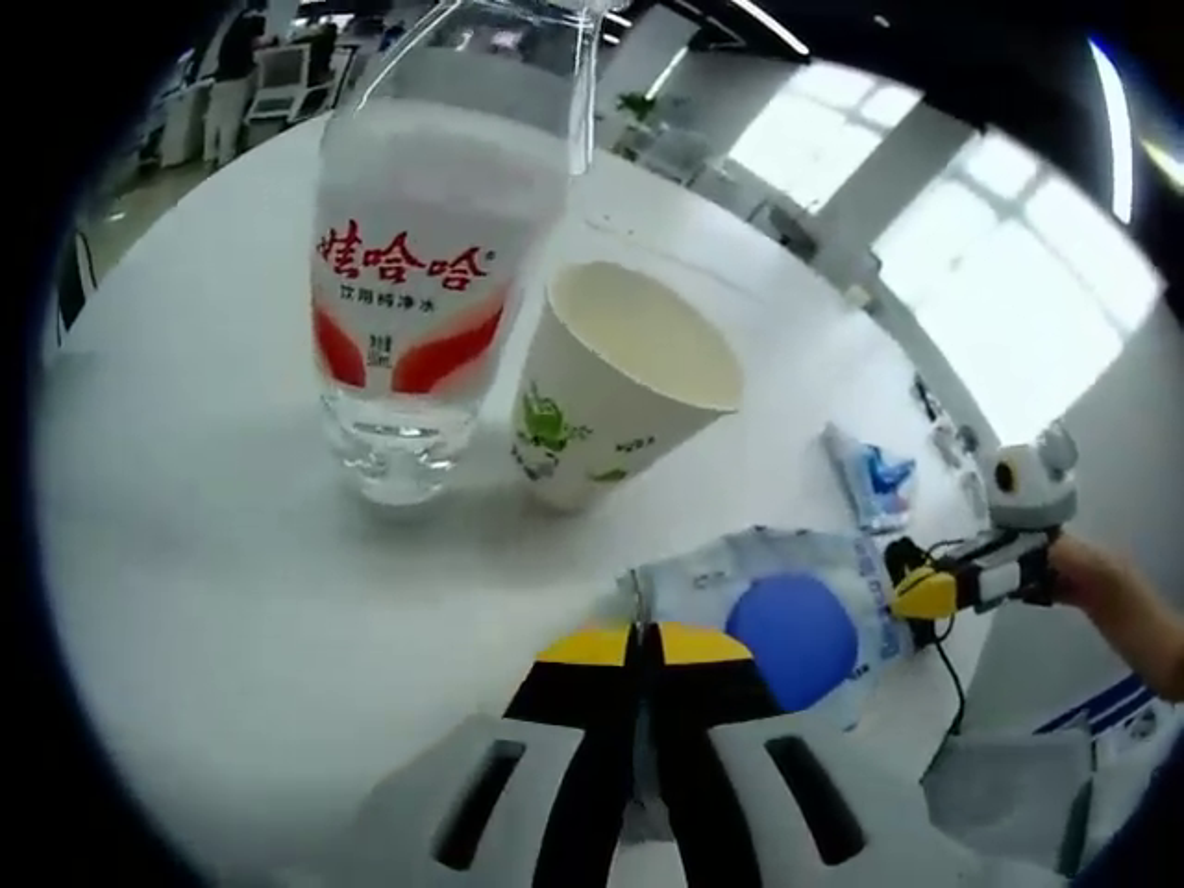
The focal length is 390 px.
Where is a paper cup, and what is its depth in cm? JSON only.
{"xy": [585, 398], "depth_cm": 10.8}
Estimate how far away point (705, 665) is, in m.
0.081
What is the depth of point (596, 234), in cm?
34.7
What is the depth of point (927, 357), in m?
1.851
